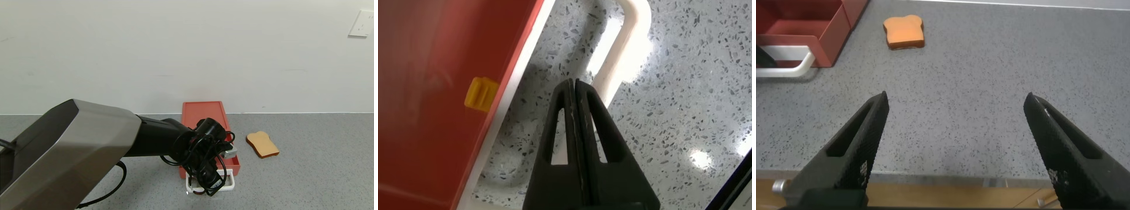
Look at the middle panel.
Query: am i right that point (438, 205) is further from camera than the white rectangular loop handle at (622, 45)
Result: yes
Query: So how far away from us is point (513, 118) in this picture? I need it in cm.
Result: It's roughly 15.4 cm from the lens.
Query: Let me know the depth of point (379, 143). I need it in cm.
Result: Approximately 13.9 cm.
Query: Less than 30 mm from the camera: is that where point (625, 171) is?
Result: no
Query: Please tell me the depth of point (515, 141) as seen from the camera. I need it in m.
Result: About 0.160 m from the camera.
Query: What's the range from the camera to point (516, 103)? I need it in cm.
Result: Approximately 15.1 cm.
